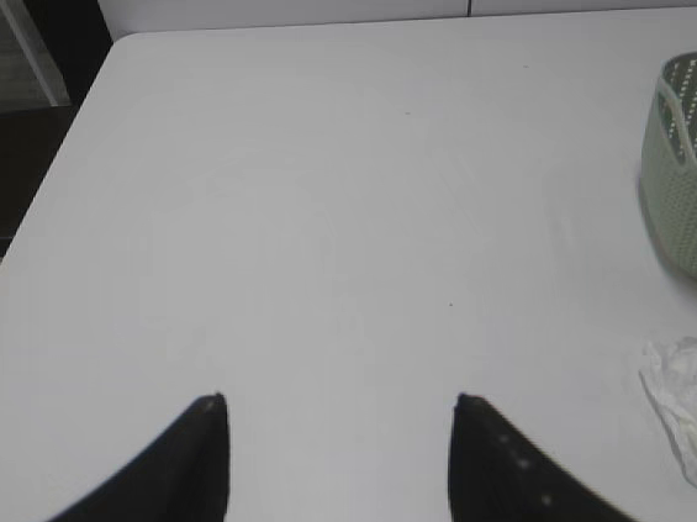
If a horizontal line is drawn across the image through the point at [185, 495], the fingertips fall above it.
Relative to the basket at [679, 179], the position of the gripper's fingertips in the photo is lower.
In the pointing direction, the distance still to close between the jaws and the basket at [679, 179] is 26.6 centimeters.
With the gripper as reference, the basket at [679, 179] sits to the right.
